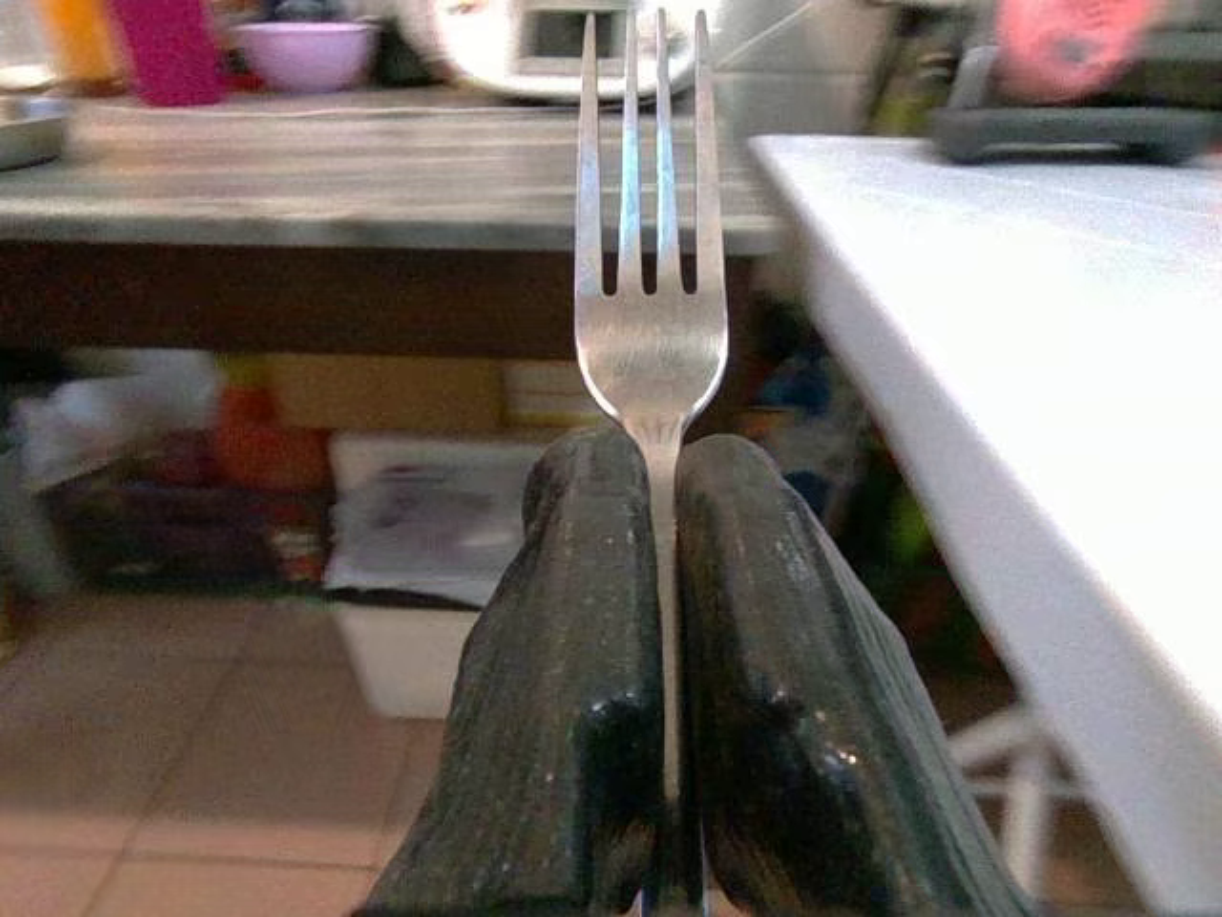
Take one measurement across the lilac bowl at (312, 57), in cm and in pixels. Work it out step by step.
Actual span ≈ 13.1 cm
Edges: (245, 57), (369, 57)
Span in pixels = 369 − 245 = 124 px
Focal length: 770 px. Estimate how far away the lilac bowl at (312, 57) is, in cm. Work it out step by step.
Depth = focal length × actual span / span in pixels = 770 × 13.1 / 124 = 81.3 cm
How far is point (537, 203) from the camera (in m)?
0.44
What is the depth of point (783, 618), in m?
0.06
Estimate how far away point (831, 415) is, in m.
0.84
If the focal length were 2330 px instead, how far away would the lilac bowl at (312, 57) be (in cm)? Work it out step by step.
Depth = focal length × actual span / span in pixels = 2330 × 13.1 / 124 = 246.2 cm
